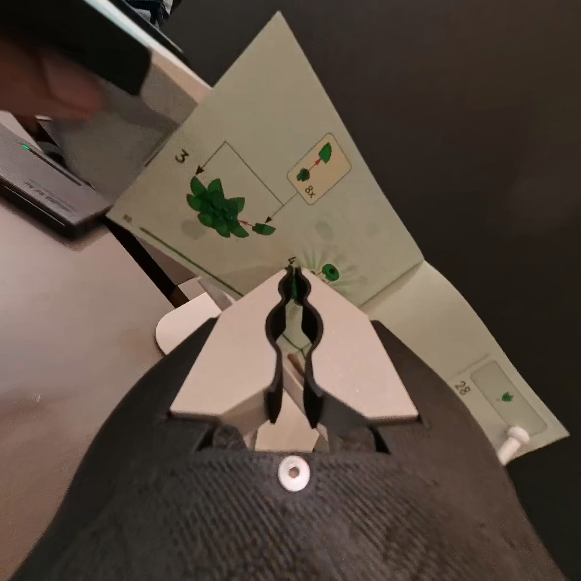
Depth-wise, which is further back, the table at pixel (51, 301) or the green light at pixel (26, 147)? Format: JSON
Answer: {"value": "green light"}
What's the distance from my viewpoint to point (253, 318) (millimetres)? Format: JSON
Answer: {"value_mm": 95}
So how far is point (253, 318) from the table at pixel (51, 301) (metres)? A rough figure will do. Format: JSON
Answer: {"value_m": 0.24}
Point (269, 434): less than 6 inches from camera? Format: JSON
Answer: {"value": false}
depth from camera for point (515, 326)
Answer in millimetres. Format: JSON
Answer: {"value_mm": 148}
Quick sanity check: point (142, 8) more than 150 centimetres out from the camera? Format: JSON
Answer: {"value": true}
